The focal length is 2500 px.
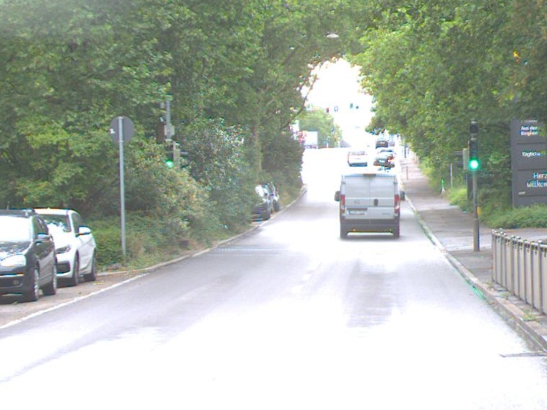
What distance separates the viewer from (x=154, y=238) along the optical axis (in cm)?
5331

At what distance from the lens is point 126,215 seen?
192 ft

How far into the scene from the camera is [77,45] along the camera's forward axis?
52.8 meters

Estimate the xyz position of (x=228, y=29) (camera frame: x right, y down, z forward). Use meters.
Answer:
(-1.27, -5.01, 72.24)

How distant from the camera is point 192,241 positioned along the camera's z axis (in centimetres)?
6441

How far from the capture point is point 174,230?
58.0m

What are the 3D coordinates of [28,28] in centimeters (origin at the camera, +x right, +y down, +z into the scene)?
(-511, -366, 5268)

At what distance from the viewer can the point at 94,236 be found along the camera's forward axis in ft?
155

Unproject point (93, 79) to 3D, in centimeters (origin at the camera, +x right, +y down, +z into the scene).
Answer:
(-394, -273, 5516)

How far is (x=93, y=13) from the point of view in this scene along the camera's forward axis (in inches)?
2068

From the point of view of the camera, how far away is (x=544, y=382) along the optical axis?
21.9 metres

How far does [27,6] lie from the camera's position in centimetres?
5456
